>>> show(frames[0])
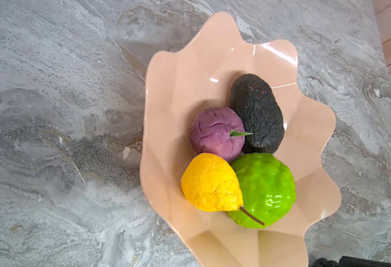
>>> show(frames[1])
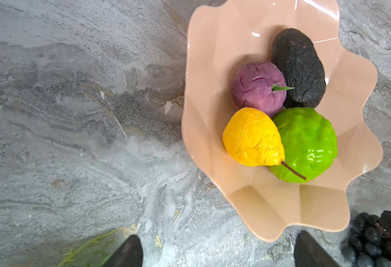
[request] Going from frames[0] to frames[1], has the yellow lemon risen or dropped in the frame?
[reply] Risen.
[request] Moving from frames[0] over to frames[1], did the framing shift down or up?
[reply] Down.
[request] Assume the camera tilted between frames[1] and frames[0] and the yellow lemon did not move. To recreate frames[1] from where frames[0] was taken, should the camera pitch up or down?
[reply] Down.
